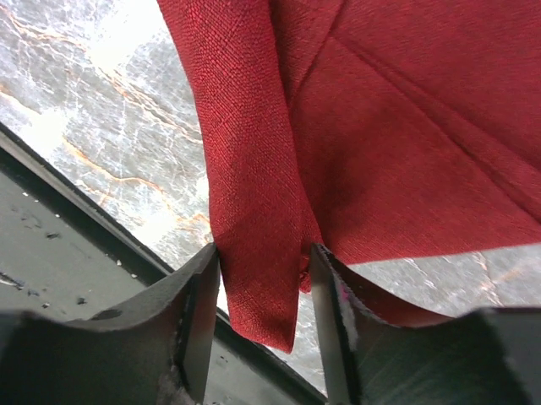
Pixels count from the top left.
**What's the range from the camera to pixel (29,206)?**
178 millimetres

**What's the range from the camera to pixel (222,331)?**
221 millimetres

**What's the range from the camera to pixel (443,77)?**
130 millimetres

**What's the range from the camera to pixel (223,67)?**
111 millimetres

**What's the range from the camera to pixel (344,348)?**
82 millimetres

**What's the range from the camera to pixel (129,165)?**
162 millimetres

